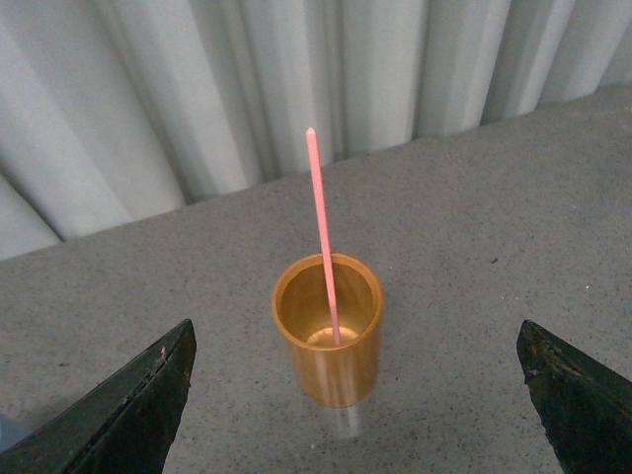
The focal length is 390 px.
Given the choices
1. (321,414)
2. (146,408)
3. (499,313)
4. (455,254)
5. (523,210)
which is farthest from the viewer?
(523,210)

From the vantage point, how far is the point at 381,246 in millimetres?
471

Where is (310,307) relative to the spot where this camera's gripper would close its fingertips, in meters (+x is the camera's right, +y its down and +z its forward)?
(-0.013, 0.035, 0.240)

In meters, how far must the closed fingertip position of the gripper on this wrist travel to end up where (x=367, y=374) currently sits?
0.242

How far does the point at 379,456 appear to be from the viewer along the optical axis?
32.8 centimetres

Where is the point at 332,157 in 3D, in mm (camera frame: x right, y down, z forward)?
(24, -126, 589)

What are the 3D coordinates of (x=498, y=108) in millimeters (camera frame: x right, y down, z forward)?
(290, -213, 622)

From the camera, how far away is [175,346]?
8.7cm

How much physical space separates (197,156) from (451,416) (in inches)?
17.01

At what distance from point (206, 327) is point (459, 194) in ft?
1.167

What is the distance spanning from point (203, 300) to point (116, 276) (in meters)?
0.125

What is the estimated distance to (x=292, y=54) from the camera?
462 millimetres

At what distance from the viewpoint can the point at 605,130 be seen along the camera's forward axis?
1.875 feet

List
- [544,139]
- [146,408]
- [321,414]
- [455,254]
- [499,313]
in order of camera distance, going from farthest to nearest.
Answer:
[544,139] > [455,254] > [499,313] > [321,414] > [146,408]

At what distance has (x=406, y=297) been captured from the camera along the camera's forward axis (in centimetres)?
42.2

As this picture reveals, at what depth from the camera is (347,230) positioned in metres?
0.492

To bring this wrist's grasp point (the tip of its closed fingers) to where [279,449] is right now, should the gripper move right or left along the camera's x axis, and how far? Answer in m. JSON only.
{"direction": "left", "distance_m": 0.039}

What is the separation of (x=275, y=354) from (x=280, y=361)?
0.011 metres

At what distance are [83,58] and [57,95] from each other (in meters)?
0.045

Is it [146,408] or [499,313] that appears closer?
[146,408]

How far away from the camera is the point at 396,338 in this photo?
39.3 centimetres

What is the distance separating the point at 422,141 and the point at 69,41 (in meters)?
0.455

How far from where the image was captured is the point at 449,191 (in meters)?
0.522

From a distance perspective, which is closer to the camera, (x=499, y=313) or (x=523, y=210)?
(x=499, y=313)

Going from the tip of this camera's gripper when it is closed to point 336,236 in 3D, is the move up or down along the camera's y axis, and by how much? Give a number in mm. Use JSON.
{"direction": "up", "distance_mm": 29}

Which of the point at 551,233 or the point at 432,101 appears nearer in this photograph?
the point at 551,233

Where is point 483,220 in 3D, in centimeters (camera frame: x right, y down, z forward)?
(20.6, -2.6, 48.3)
